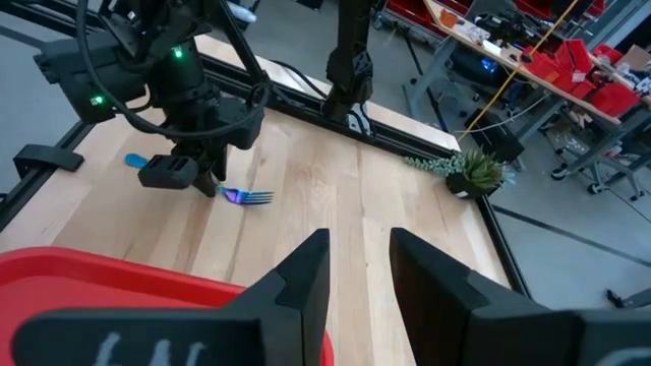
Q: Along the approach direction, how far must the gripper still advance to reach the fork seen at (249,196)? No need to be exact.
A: 34 centimetres
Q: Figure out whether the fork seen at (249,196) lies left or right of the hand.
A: Left
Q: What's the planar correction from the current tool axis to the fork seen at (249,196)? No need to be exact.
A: 12 centimetres to the left, 13 centimetres down
